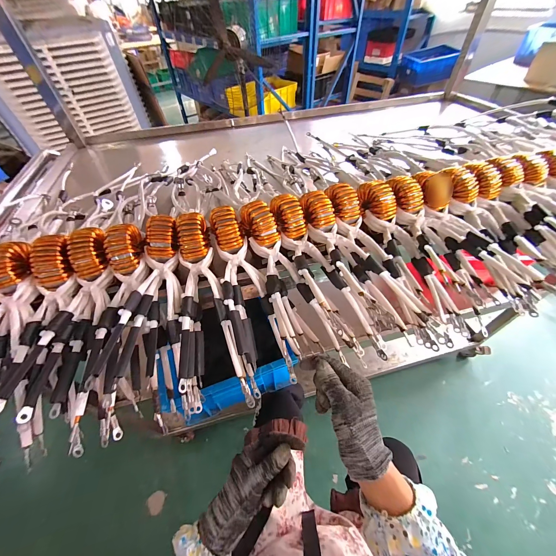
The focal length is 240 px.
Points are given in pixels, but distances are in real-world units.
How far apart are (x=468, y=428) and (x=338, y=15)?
2.918m

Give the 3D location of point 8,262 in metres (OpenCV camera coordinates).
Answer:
(-0.364, -0.021, 0.330)

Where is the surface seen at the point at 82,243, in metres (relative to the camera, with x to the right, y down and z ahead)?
(-0.288, -0.051, 0.360)

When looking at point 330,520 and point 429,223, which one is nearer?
point 429,223

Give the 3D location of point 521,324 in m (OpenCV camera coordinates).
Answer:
(1.300, 0.249, 1.302)

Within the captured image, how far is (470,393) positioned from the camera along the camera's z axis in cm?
111.9

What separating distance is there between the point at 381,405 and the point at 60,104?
1.613 m

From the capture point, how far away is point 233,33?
1.375 meters

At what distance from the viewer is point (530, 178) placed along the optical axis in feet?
1.478

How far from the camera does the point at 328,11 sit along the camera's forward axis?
191.1 centimetres

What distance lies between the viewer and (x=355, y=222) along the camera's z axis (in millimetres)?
418

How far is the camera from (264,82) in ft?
6.637

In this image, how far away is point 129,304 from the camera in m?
0.314

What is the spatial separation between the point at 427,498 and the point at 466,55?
4.334ft

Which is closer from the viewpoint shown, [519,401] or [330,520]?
[330,520]

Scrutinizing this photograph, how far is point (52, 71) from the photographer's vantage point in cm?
166.2

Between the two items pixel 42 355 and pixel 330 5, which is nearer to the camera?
pixel 42 355

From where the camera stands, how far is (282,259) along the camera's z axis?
38.4 cm

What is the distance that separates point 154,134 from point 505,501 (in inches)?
73.42

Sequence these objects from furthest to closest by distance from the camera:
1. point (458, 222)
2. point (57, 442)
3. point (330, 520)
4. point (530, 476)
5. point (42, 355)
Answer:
point (57, 442) > point (530, 476) > point (330, 520) > point (458, 222) > point (42, 355)

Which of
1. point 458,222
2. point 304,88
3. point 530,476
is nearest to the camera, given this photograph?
point 458,222

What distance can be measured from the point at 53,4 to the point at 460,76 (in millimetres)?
2499

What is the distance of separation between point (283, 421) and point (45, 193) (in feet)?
2.641
